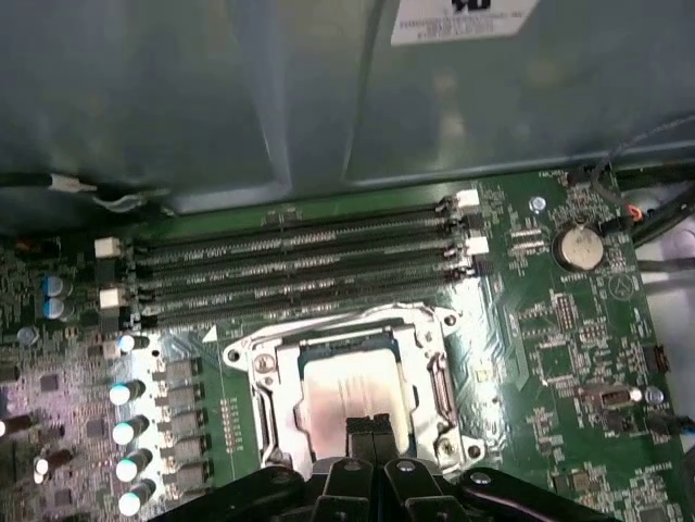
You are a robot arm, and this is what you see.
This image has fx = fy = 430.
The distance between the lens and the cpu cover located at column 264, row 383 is 17.8 cm.
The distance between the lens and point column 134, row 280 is 17.4 cm.
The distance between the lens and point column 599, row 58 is 11.5 cm.
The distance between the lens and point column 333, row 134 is 13.8 cm.
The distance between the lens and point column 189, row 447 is 16.8 cm.
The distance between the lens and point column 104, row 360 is 17.7 cm.
